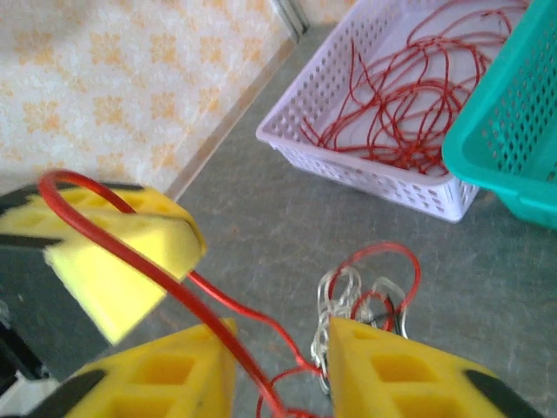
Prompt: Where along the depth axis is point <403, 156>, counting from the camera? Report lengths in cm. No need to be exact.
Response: Close to 38 cm.

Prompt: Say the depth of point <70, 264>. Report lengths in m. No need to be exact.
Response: It's about 0.09 m away.

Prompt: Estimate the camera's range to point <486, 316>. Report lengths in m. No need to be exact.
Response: 0.27 m or so.

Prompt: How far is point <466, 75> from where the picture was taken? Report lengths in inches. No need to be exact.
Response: Maybe 16 in.

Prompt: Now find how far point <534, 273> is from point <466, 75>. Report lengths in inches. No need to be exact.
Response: It's about 10 in.

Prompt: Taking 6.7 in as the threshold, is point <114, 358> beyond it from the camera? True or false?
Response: false

